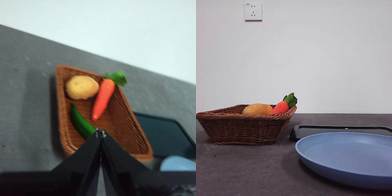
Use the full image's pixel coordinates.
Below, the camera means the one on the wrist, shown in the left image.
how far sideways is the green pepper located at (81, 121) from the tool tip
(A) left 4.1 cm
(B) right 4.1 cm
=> (A) left 4.1 cm
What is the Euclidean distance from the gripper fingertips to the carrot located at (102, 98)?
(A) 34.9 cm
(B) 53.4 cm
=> (A) 34.9 cm
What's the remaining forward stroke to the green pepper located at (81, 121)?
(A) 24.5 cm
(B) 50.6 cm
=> (A) 24.5 cm
